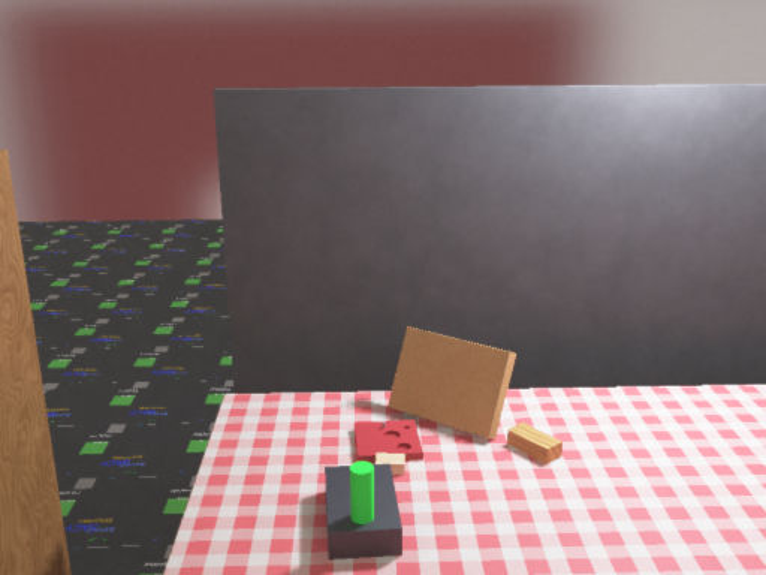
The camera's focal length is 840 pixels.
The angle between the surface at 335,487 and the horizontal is 0 deg.
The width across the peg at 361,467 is 2.6 centimetres.
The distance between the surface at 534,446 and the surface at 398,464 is 19.2 centimetres.
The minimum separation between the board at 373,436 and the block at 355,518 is 6.4 centimetres.
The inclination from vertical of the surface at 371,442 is 90 deg.
